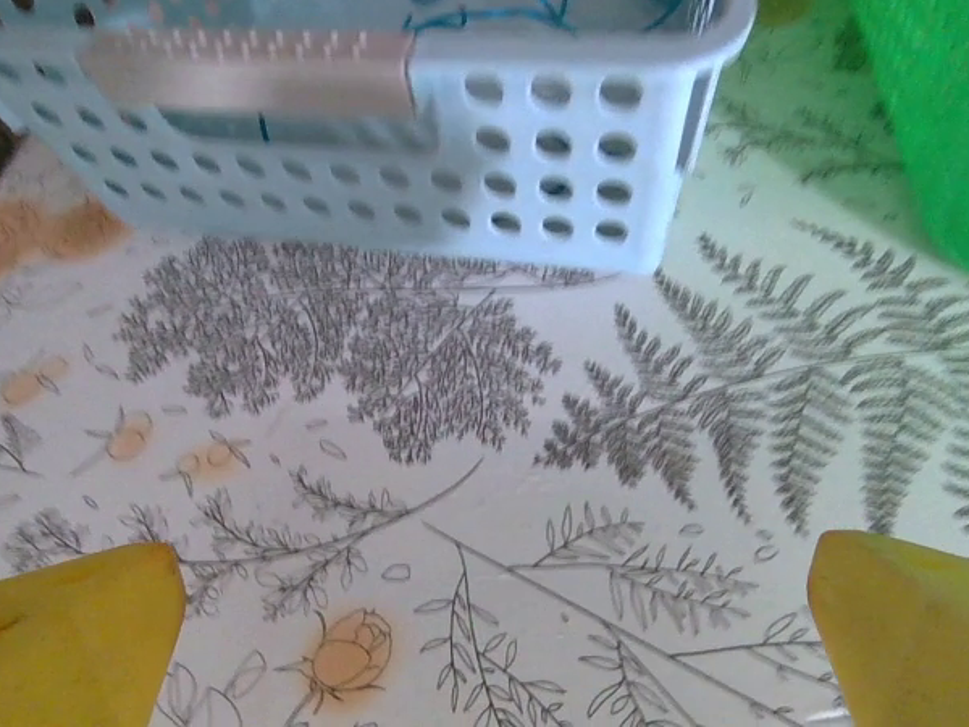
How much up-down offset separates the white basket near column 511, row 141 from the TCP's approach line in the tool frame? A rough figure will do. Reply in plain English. I'd say 5 centimeters up.
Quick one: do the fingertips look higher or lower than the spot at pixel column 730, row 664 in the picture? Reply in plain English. In the picture, the fingertips appear higher than the spot at pixel column 730, row 664.
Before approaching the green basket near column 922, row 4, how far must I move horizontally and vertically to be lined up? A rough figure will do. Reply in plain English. 11 centimeters right and 8 centimeters up, then it's aligned.
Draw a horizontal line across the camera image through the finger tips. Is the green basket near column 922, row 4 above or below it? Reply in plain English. In the camera image, the green basket near column 922, row 4 is above the finger tips.
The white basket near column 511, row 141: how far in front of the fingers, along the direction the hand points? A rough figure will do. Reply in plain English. Roughly 8 centimeters ahead of the tips.
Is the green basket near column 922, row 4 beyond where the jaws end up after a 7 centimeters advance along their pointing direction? Yep.
